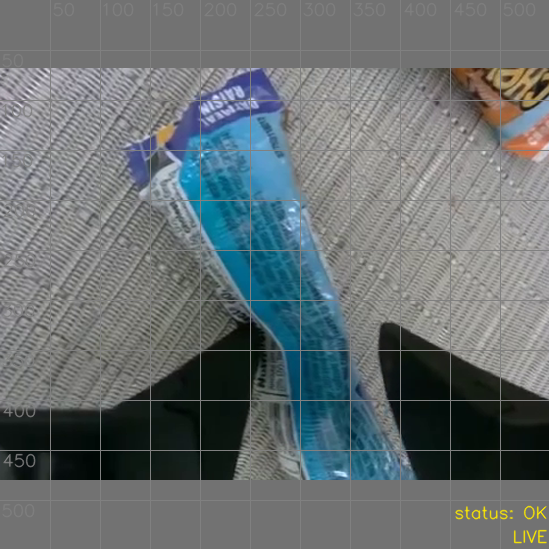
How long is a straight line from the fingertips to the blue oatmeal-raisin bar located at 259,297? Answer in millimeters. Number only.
32
